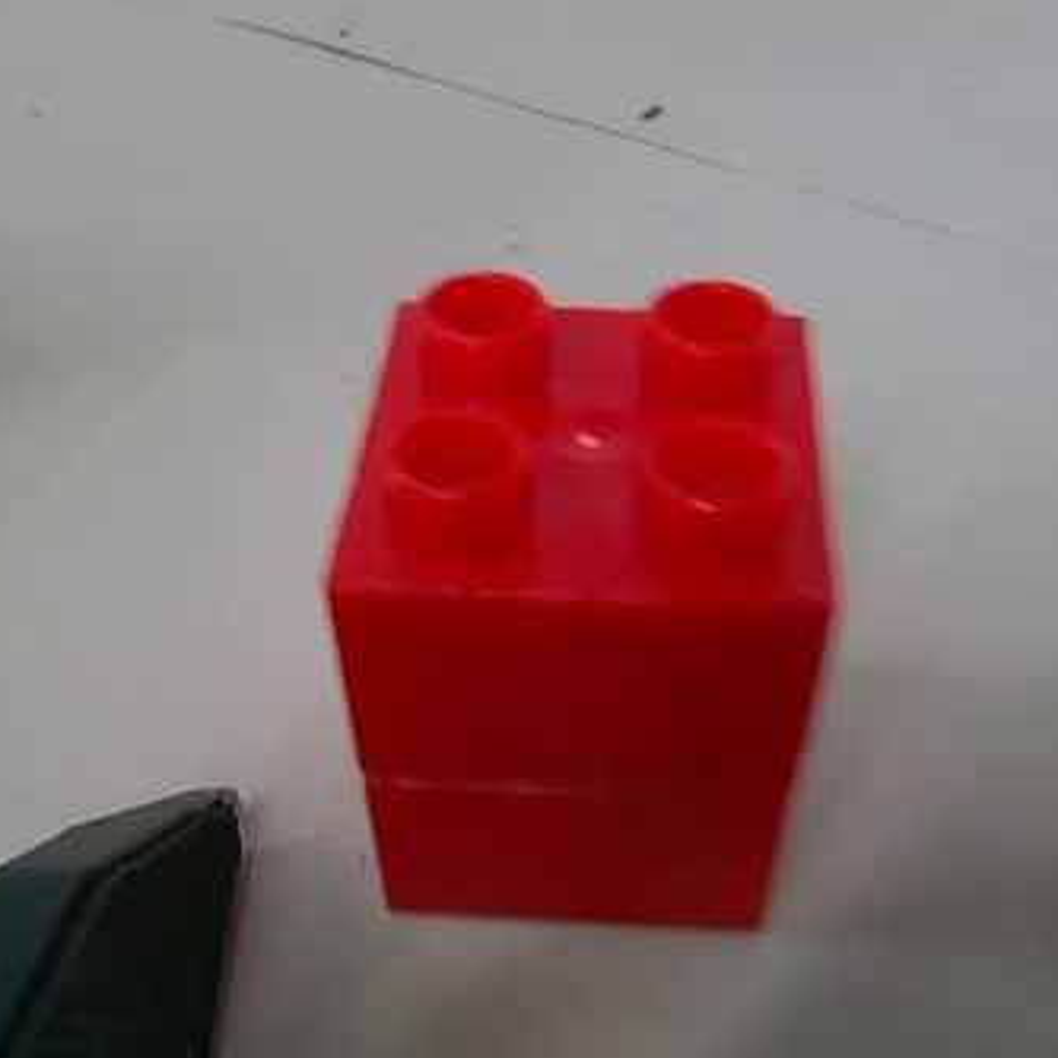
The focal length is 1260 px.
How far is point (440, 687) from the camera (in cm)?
8.3
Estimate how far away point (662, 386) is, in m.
0.088
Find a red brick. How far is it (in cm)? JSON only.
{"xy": [583, 598], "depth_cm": 7.8}
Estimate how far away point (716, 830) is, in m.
0.092
